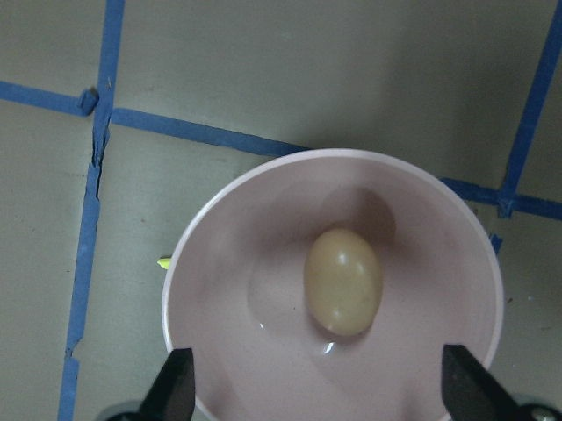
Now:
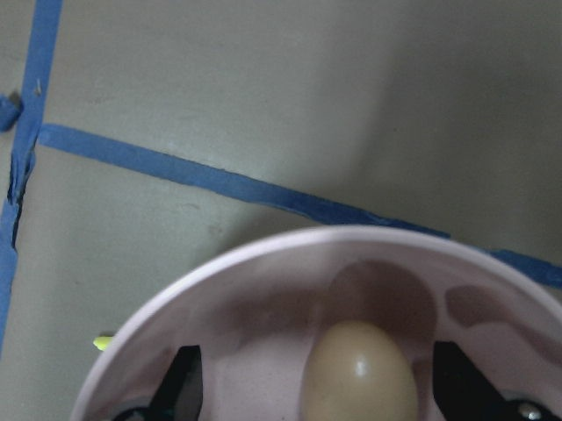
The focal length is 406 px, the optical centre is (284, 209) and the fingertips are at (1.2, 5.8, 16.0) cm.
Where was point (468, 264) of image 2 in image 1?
[404, 173]
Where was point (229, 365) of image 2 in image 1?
[253, 270]
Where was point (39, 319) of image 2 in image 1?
[117, 248]
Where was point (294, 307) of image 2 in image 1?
[296, 227]
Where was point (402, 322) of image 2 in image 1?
[372, 231]
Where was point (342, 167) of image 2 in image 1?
[324, 125]
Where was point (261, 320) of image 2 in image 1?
[273, 238]
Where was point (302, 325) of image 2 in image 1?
[302, 240]
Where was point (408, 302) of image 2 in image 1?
[374, 216]
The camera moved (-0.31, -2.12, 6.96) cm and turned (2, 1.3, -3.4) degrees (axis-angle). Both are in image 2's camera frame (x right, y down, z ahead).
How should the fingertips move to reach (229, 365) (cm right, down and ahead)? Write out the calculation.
In image 1: (253, 270)
Lens distortion: small
With the camera's turn undone = (253, 270) rotated by (-2, -1.3, 3.4) degrees = (239, 282)
Parallax in y = 282 − 365 = -83 px
Pixels from centre = 282 − 209 = 73 px
Depth = (focal length × move down − pixels from centre × move ahead) ÷ parallax = (406 × (-2.12) − 73 × 6.96) ÷ (-83) = (-860.72 − 508.08) ÷ (-83) = -1368.8 ÷ (-83) = 16.5 cm
Right of the camera = (x − centre x) × depth ÷ focal length = (229 − 284) × 16.5 ÷ 406 = -2.2 cm
Down from the camera = (y − centre y) × depth ÷ focal length = (365 − 209) × 16.5 ÷ 406 = 6.3 cm
Offset = (right, down, depth) − fingertips = (-2.2, 6.3, 16.5) − (1.2, 5.8, 16.0) = (-3.4, 0.5, 0.5) cm
Between the fingers? maybe
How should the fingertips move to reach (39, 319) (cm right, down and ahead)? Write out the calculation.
In image 1: (117, 248)
Lens distortion: small
With the camera's turn undone = (117, 248) rotated by (-2, -1.3, 3.4) degrees = (103, 252)
Parallax in y = 252 − 319 = -67 px
Pixels from centre = 252 − 209 = 43 px
Depth = (focal length × move down − pixels from centre × move ahead) ÷ parallax = (406 × (-2.12) − 43 × 6.96) ÷ (-67) = (-860.72 − 299.28) ÷ (-67) = -1160 ÷ (-67) = 17.3 cm
Right of the camera = (x − centre x) × depth ÷ focal length = (39 − 284) × 17.3 ÷ 406 = -10.4 cm
Down from the camera = (y − centre y) × depth ÷ focal length = (319 − 209) × 17.3 ÷ 406 = 4.7 cm
Offset = (right, down, depth) − fingertips = (-10.4, 4.7, 17.3) − (1.2, 5.8, 16.0) = (-11.6, -1.1, 1.3) cm
Between the fingers? no
